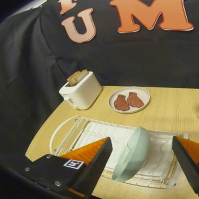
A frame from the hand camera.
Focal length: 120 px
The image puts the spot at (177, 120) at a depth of 39cm.
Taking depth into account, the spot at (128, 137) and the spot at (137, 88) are 31cm apart.
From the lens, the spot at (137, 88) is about 61cm away.
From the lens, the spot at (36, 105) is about 105cm away.
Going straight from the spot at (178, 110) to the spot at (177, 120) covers 6cm.
